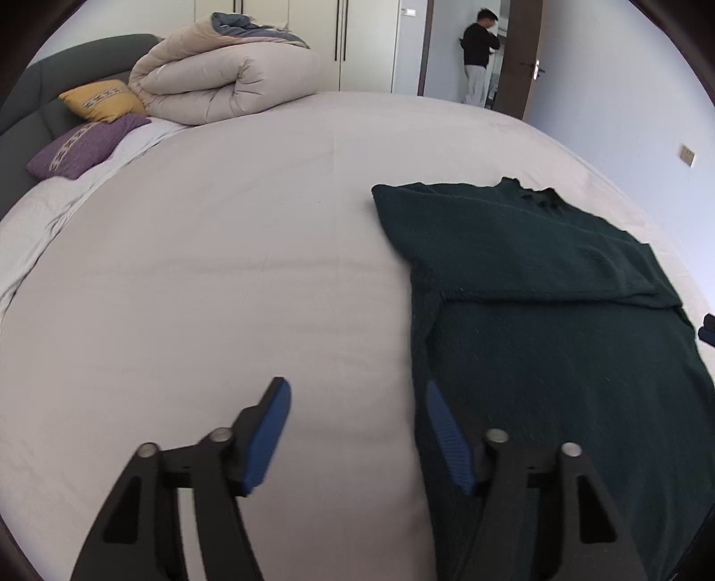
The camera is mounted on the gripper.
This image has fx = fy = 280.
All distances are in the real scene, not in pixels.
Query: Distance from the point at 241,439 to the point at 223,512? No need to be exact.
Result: About 3 centimeters.
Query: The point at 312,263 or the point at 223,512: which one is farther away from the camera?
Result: The point at 312,263.
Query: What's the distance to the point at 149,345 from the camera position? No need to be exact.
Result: About 16 centimeters.
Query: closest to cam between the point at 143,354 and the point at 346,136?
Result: The point at 143,354.
